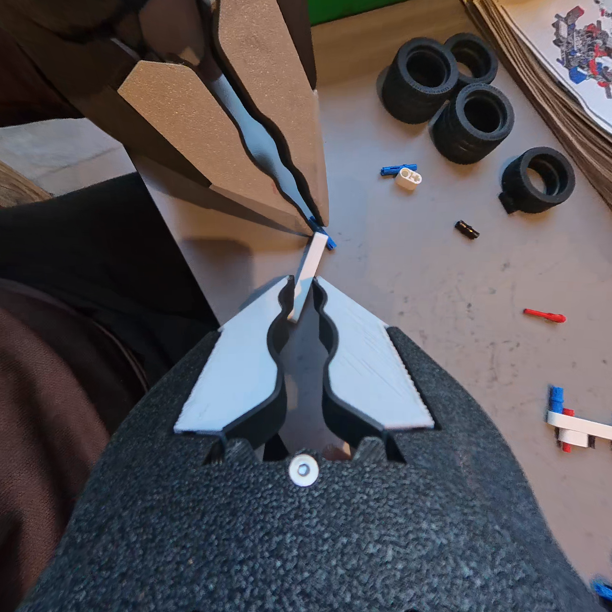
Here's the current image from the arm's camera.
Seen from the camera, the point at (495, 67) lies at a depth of 7.1 inches.
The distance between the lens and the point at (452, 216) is 6.9 inches.
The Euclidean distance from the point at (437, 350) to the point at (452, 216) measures 3.6 inches.
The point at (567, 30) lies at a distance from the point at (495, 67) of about 3.1 inches.
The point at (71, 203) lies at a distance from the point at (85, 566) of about 13.1 inches.
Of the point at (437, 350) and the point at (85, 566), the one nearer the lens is the point at (85, 566).
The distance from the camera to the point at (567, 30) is 7.6 inches.
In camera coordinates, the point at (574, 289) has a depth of 7.1 inches.
